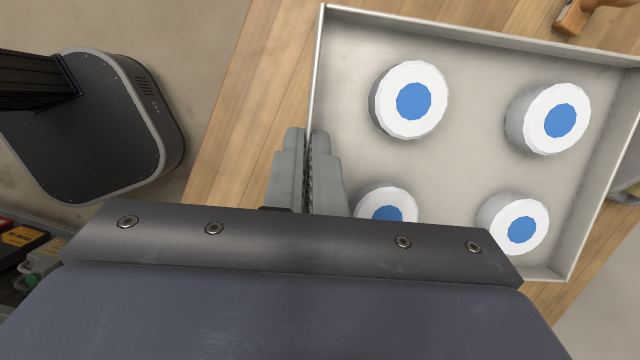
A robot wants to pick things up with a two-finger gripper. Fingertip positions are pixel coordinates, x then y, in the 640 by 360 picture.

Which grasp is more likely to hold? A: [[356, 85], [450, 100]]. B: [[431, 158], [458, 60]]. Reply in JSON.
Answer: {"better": "A", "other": "slips"}

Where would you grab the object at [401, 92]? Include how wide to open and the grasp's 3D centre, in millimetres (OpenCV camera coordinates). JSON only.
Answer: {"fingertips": [[391, 149], [421, 49]], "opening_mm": 58, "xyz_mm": [50, -46, 159]}

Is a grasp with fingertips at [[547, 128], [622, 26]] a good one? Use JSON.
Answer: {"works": false, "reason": "finger_hits_object"}

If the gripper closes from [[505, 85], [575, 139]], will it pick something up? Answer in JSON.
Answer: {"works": true}

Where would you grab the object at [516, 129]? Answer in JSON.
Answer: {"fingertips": [[495, 152], [581, 83]]}

